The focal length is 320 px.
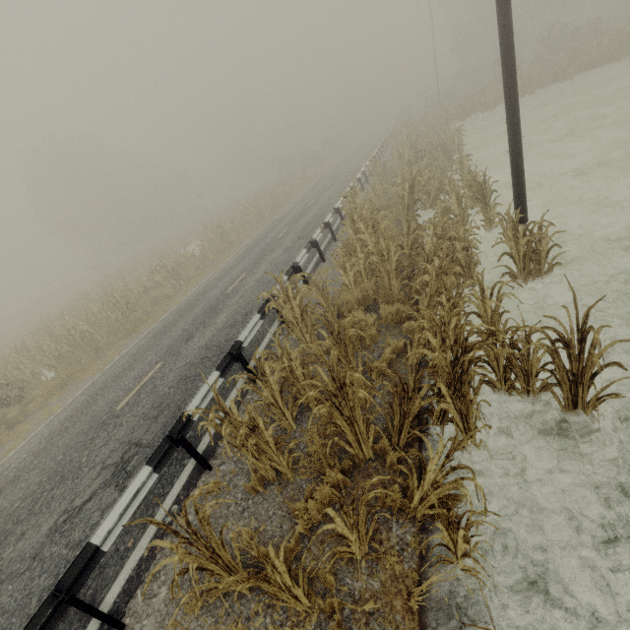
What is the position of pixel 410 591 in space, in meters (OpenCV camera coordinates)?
(0.95, 2.73, 3.12)

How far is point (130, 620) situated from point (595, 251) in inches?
403

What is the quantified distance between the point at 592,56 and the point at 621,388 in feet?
106

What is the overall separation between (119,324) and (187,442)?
40.2 feet

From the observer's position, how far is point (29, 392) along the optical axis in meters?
12.8

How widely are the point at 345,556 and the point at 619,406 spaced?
156 inches

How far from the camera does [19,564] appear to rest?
4973mm

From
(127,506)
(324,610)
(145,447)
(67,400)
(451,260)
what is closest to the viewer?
(324,610)

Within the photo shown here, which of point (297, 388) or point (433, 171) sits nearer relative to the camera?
point (297, 388)

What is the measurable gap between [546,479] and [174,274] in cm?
1953

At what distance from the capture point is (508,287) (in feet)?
23.0

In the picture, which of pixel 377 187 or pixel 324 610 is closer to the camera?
pixel 324 610

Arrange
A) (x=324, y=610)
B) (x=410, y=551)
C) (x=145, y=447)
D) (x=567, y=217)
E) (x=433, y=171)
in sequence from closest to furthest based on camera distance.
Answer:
(x=324, y=610), (x=410, y=551), (x=145, y=447), (x=567, y=217), (x=433, y=171)

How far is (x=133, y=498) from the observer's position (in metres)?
4.36

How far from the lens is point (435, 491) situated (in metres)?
3.25

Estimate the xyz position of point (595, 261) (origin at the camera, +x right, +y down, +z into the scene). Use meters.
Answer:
(5.89, -1.13, 6.62)

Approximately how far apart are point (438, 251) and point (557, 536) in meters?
5.63

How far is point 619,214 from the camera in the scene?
7.73 metres

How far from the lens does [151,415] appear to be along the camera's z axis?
23.3 ft

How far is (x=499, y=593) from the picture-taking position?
3094mm

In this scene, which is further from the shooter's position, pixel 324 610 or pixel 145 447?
pixel 145 447

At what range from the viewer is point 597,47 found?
21969 mm
